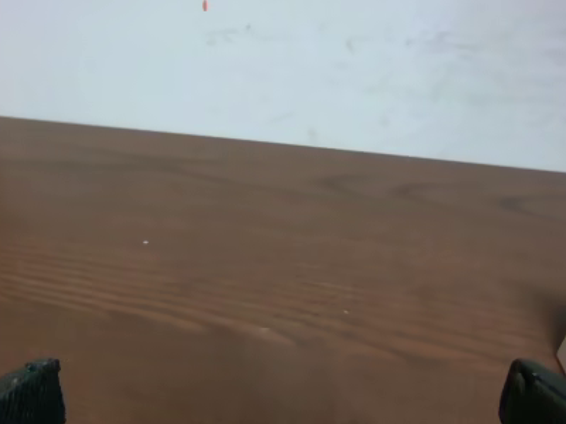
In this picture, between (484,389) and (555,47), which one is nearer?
(484,389)

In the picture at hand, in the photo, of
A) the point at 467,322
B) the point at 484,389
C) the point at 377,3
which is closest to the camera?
the point at 484,389

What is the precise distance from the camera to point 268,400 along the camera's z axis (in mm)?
280

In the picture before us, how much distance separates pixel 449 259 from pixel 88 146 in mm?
452

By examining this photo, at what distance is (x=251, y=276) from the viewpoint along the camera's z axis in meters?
0.38

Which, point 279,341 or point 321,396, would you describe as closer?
point 321,396

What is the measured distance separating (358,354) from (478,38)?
1.292 ft

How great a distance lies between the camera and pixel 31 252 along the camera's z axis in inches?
15.47

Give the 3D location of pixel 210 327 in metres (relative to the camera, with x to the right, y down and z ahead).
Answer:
(-0.053, 0.083, 0.329)

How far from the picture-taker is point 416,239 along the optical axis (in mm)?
442

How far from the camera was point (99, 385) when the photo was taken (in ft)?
0.92

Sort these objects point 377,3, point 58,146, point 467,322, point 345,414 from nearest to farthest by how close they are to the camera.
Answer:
1. point 345,414
2. point 467,322
3. point 377,3
4. point 58,146

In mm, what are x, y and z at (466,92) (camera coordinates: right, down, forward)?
(218, -142, 551)

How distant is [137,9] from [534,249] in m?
0.51

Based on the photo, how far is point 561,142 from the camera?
568mm

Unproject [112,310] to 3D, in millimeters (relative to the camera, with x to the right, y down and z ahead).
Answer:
(-127, 73, 338)

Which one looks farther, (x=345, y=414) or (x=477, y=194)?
(x=477, y=194)

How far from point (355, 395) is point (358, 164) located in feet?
1.12

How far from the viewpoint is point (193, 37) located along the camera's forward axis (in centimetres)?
56.0

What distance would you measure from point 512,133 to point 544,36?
0.11m

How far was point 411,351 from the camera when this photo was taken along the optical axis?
12.59 inches

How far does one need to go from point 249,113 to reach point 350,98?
13.0 centimetres

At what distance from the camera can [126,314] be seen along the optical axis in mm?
336
